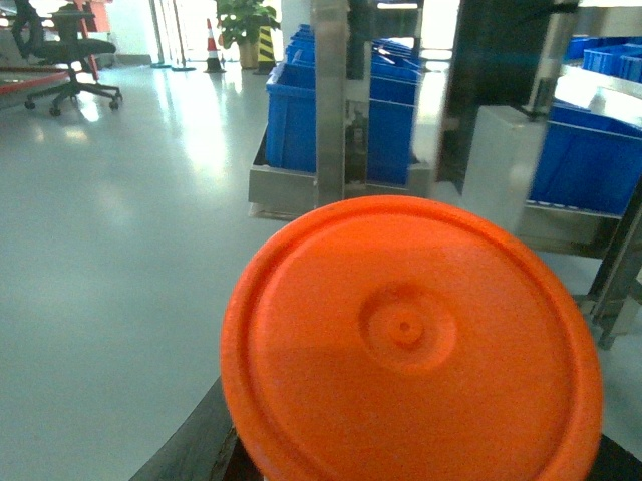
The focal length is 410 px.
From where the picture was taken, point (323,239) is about 2.6 inches away.
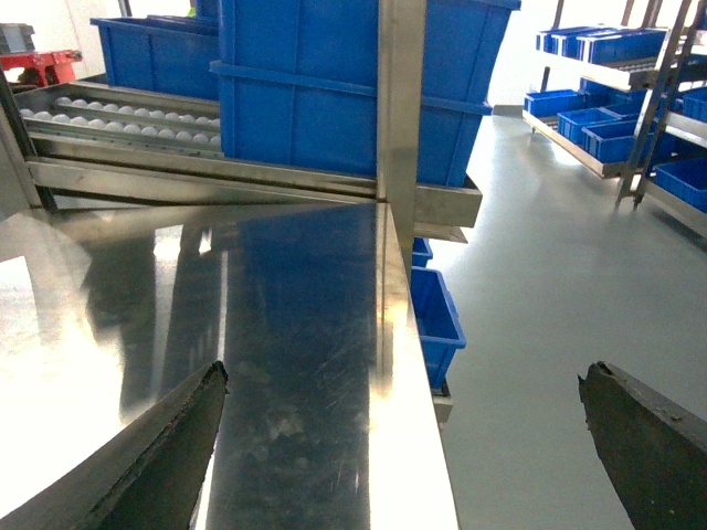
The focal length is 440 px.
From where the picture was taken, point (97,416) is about 13.7 inches away.
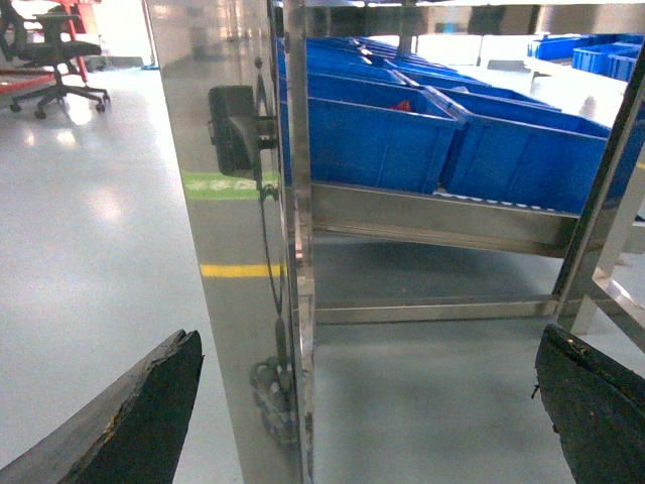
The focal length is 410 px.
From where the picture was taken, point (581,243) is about 32.7 inches away.
